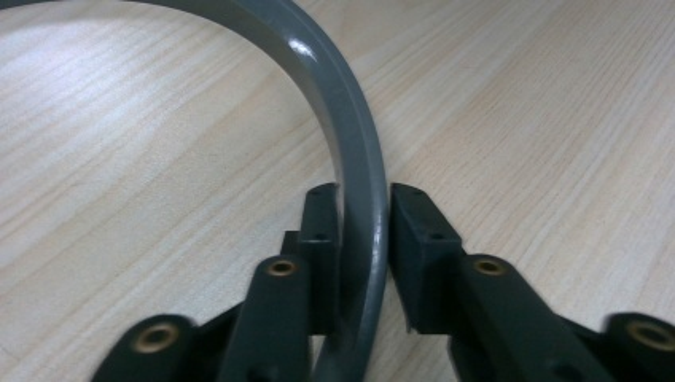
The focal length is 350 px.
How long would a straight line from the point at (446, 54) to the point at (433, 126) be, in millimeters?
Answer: 41 millimeters
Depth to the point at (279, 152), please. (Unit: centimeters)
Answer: 13.0 centimeters
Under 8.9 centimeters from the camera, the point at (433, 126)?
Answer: No
